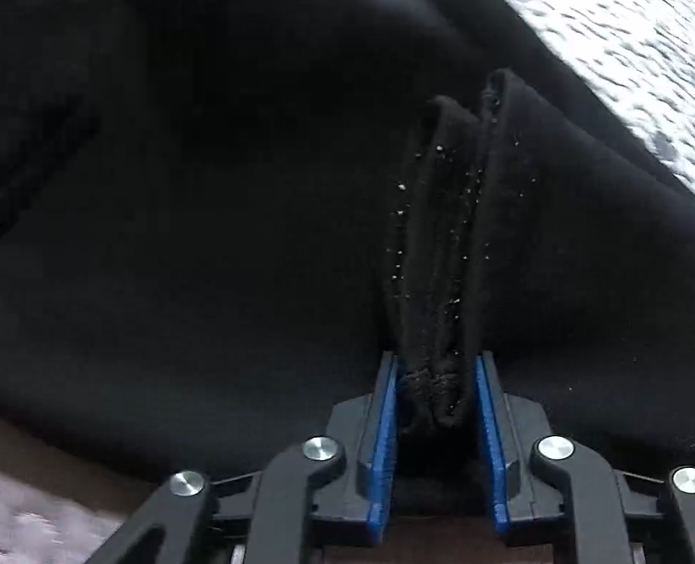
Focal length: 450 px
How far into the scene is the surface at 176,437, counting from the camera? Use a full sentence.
From the lens, the surface at 176,437 is about 4.3 in away.
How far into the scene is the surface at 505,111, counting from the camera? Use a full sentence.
From the lens, the surface at 505,111 is about 5.1 in away.
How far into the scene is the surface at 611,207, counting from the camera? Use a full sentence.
From the lens, the surface at 611,207 is about 5.4 in away.
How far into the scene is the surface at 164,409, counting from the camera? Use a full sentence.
From the lens, the surface at 164,409 is about 4.4 in away.
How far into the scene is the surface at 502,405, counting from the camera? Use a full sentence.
From the lens, the surface at 502,405 is about 3.6 in away.
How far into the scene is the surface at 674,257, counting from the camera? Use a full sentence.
From the lens, the surface at 674,257 is about 5.8 in away.
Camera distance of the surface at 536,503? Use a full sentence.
The estimated depth of the surface at 536,503 from the camera is 2.6 in.
